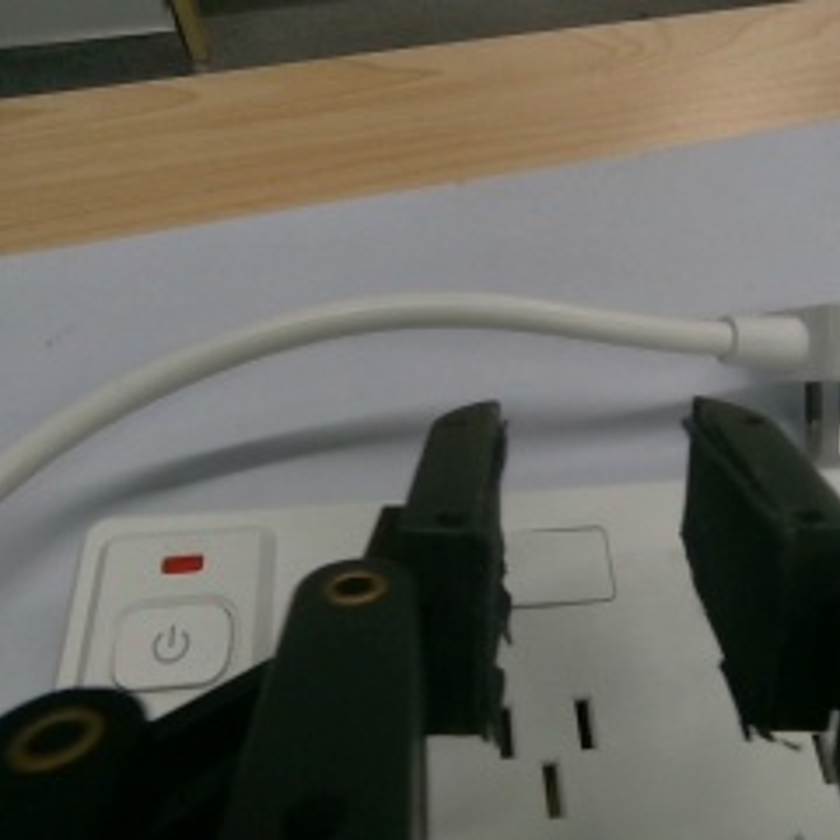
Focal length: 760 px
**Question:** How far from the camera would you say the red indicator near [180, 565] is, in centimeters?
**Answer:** Roughly 12.8 centimeters from the viewpoint.

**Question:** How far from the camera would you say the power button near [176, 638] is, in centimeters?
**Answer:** Roughly 12.1 centimeters from the viewpoint.

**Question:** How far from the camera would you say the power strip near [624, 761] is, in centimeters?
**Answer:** Roughly 11.9 centimeters from the viewpoint.

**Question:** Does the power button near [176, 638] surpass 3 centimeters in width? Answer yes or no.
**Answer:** no

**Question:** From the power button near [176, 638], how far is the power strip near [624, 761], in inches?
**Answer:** Estimated: 2.9 inches.

